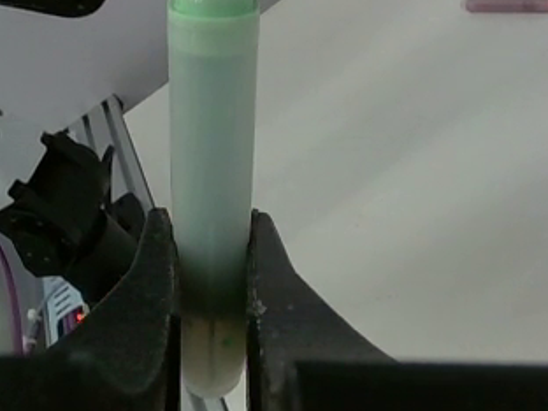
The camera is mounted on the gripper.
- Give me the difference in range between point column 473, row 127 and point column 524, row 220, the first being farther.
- approximately 67 millimeters
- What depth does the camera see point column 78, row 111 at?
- approximately 822 millimeters
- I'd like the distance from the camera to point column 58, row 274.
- approximately 524 millimeters
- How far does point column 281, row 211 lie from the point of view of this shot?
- approximately 553 millimeters
